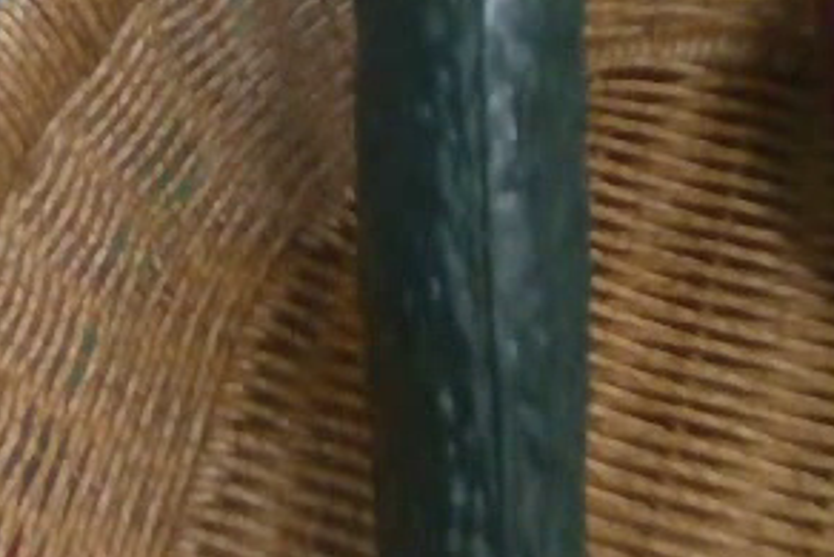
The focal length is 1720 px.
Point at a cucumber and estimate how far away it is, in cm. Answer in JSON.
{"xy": [481, 469], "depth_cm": 25.9}
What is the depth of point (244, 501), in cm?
33.8
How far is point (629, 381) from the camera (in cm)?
32.7
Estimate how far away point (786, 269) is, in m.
0.33
